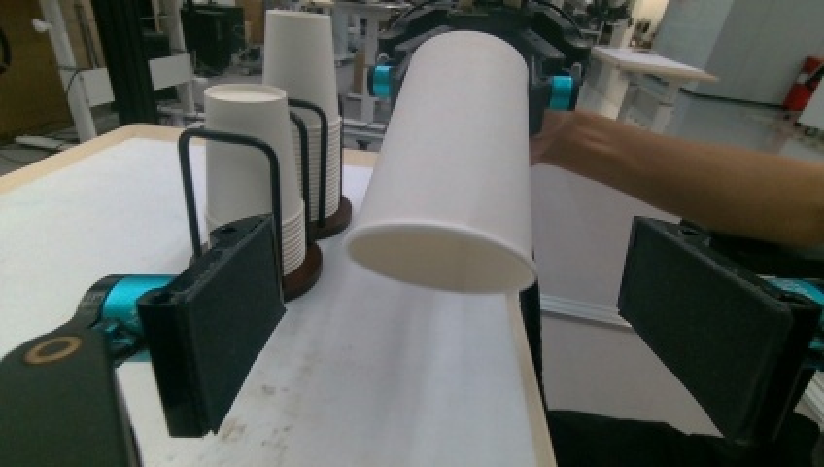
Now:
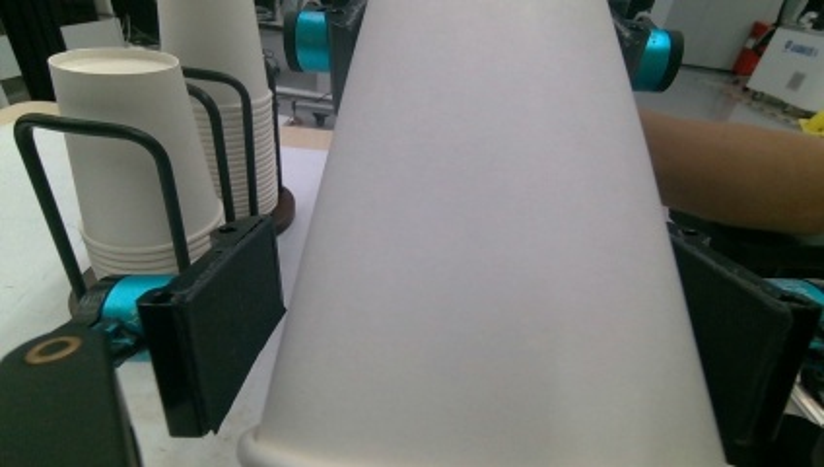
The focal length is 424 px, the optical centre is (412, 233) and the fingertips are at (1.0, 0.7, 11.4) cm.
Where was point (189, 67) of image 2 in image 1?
[284, 97]
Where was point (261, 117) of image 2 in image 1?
[333, 136]
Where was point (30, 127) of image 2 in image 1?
[189, 137]
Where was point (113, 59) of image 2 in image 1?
[243, 92]
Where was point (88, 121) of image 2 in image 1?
[227, 133]
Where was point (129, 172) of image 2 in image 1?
[249, 171]
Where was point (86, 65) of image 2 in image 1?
[228, 95]
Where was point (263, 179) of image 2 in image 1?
[330, 186]
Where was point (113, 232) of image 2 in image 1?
[231, 214]
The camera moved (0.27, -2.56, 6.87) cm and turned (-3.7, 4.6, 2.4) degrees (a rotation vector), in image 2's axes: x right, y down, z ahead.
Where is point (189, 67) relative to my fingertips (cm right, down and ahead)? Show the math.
Match in image 1: (284, 97)
Lens distortion: small
Corrected for the turn = (284, 97) rotated by (3.7, -4.6, -2.4) degrees = (236, 68)
Disparity in x = 236 - 189 = 47 px
Pixels from centre = 236 - 412 = -176 px
Depth = (focal length × move right - pixels from centre × move ahead) / disparity = (424 × 0.27 - (-176) × 6.87) / 47 = (114.48 - (-1209.12)) / 47 = 1323.6 / 47 = 28.2 cm
Right of the camera ≈ -15.0 cm
Down from the camera ≈ -11.2 cm
From the fingertips = (right, down, depth) - fingertips = (-15.0, -11.2, 28.2) - (1.0, 0.7, 11.4) = (-16.0, -11.9, 16.8) cm
Would the fingertips close on that exact spot? no
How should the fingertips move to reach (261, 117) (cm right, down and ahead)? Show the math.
Match in image 1: (333, 136)
Lens distortion: small
Corrected for the turn = (333, 136) rotated by (3.7, -4.6, -2.4) degrees = (291, 109)
Disparity in x = 291 - 261 = 30 px
Pixels from centre = 291 - 412 = -121 px
Depth = (focal length × move right - pixels from centre × move ahead) / disparity = (424 × 0.27 - (-121) × 6.87) / 30 = (114.48 - (-831.27)) / 30 = 945.75 / 30 = 31.5 cm
Right of the camera = (x - centre x) × depth / focal length = (261 - 412) × 31.5 / 424 = -11.2 cm
Down from the camera = (y - centre y) × depth / focal length = (117 - 233) × 31.5 / 424 = -8.6 cm
From the fingertips = (right, down, depth) - fingertips = (-11.2, -8.6, 31.5) - (1.0, 0.7, 11.4) = (-12.2, -9.3, 20.1) cm
Would the fingertips close on that exact spot? no
